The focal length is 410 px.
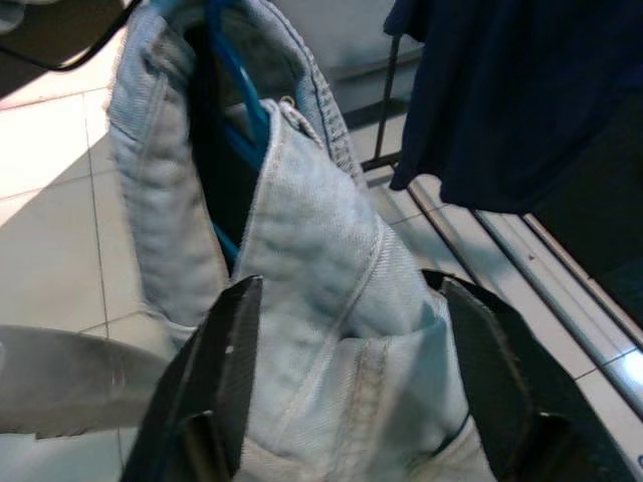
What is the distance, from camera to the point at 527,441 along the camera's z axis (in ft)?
0.23

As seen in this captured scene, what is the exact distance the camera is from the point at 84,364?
0.42 m

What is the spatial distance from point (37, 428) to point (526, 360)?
1.543ft

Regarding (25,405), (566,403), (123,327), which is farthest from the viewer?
(123,327)

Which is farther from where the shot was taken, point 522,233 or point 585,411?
point 522,233

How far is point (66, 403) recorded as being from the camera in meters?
0.40

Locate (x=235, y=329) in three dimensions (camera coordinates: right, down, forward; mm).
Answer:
(-17, 19, 84)

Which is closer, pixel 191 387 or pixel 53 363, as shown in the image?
pixel 191 387

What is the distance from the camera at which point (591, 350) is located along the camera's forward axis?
85.0cm

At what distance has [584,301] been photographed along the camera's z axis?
89.9cm

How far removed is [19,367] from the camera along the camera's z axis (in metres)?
0.35

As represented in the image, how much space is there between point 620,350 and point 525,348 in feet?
3.26

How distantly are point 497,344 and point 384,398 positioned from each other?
0.05m

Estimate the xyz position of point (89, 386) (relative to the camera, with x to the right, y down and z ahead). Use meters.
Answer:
(-0.238, 0.155, 0.422)

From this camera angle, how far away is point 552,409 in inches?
2.69

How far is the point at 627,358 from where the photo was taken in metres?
0.84

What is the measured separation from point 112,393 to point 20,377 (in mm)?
111

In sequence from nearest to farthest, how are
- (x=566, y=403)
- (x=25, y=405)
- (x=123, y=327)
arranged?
(x=566, y=403), (x=25, y=405), (x=123, y=327)

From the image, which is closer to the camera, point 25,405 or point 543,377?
point 543,377

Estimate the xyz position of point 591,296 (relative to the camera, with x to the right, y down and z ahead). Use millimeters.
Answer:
(601, 135, 906)

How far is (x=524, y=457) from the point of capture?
0.07 metres

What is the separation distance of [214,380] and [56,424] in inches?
17.27
